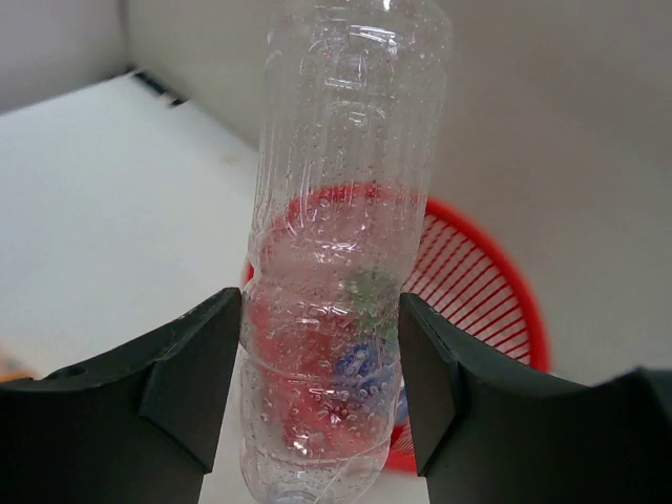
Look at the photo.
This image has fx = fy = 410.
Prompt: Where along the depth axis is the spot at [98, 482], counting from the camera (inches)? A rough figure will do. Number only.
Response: 3

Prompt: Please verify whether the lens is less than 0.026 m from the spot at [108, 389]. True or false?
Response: False

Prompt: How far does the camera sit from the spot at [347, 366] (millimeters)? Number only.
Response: 153

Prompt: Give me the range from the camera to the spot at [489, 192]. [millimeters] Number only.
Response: 509

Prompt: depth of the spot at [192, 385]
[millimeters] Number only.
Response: 102

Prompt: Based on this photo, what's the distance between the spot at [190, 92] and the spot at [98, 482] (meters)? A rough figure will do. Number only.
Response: 0.77

